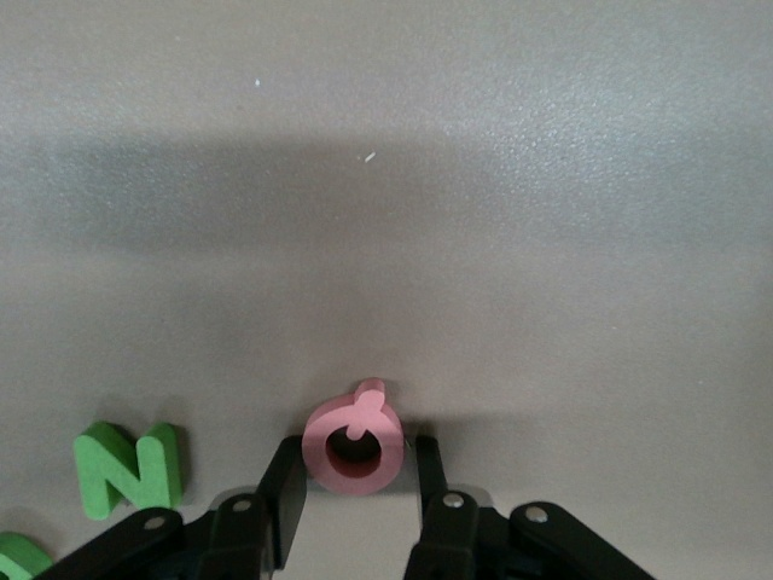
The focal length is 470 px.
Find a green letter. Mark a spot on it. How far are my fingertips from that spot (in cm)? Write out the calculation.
Where the fingertips would meet: pixel (358, 462), depth ≈ 16.4 cm
Green letter: pixel (114, 471), depth ≈ 14.9 cm
Forward = object depth − fingertip depth = 14.9 − 16.4 = -1.5 cm
Right of the fingertips ≈ -7.8 cm
Down from the fingertips ≈ -0.2 cm
Total distance = √(forward² + right² + down²) = √((-1.5)² + (-7.8)² + (-0.2)²) = 7.9 cm
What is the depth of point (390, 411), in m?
0.144
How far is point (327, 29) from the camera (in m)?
0.125
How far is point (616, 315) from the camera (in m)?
0.142
